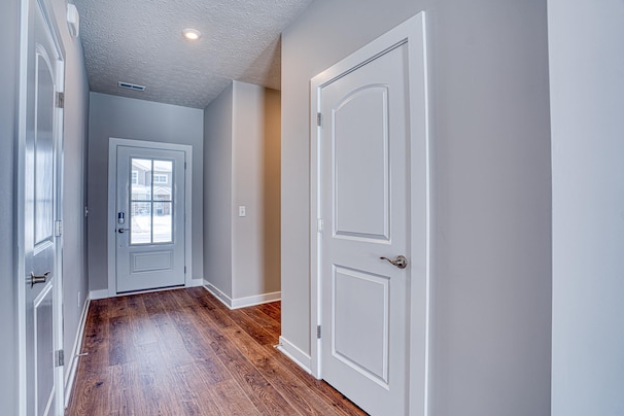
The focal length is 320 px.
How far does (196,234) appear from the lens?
482 cm

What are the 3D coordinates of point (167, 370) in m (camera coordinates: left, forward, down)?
(1.07, 2.38, 1.20)

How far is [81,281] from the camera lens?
323 cm

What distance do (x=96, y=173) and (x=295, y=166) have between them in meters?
3.14

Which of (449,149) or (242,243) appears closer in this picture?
(449,149)

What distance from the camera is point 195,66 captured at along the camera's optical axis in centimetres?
339

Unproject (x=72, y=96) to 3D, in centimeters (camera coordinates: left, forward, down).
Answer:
(178, 236, -83)

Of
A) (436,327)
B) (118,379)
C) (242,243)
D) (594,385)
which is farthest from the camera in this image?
(242,243)

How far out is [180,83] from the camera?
385 centimetres

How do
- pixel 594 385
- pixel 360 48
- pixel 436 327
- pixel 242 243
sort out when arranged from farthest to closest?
pixel 242 243, pixel 360 48, pixel 436 327, pixel 594 385

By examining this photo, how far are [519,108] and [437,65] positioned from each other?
0.44 m

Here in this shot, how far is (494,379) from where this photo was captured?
1272mm

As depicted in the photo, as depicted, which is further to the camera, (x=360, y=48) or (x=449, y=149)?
(x=360, y=48)

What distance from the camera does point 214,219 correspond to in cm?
437

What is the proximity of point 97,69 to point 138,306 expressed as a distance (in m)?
2.72

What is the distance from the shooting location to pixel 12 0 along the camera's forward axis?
0.90 m

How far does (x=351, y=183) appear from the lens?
1.99 metres

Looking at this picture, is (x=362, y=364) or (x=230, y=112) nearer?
(x=362, y=364)

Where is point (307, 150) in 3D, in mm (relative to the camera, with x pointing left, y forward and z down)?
(36, 2401, -427)

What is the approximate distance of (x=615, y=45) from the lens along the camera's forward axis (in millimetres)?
903

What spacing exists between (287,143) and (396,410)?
1.95 m

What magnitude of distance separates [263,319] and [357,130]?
2394 millimetres

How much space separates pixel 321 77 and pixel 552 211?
1.66m
